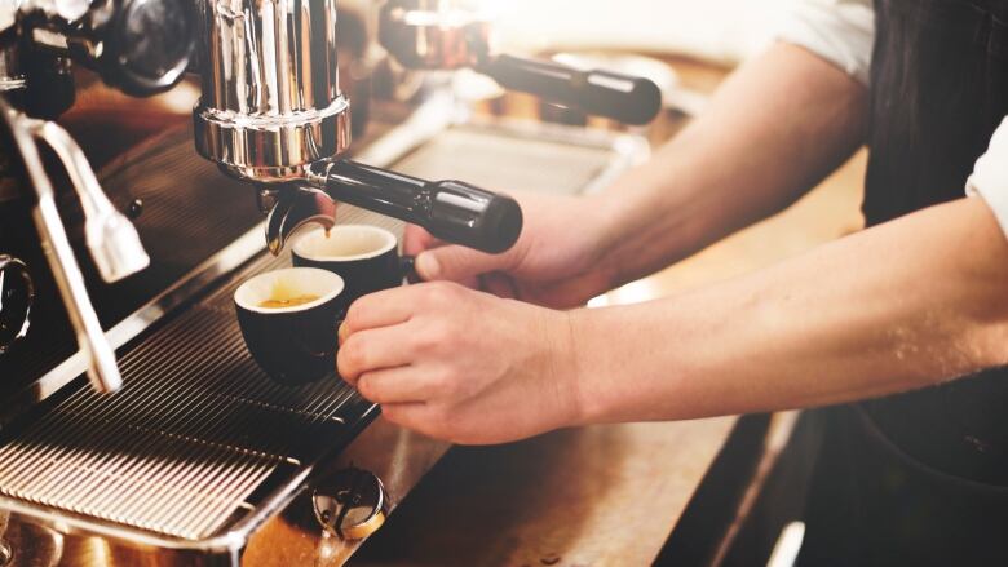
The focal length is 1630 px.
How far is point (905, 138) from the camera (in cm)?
113.9
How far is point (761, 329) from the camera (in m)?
0.92
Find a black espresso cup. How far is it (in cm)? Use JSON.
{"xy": [356, 258], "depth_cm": 103.9}
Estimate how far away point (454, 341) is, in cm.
92.8
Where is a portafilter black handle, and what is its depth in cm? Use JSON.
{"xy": [429, 204], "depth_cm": 90.6}
